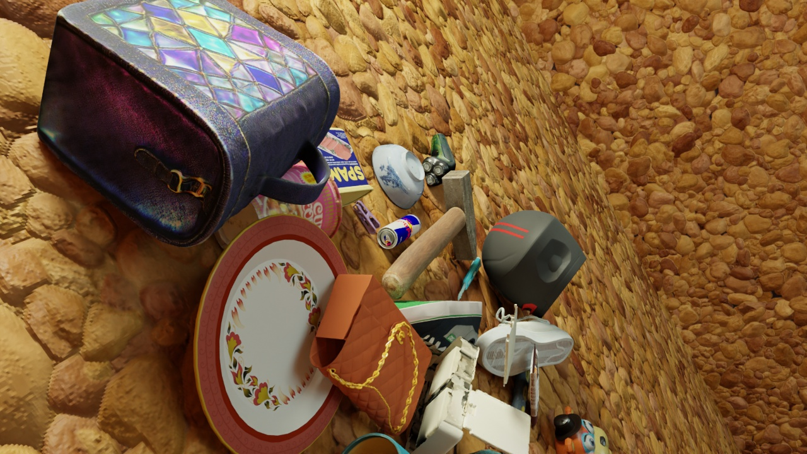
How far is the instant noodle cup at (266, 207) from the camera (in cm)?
60.2
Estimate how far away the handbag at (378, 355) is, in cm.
62.9
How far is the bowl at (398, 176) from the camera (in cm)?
94.1
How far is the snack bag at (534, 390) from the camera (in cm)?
97.5
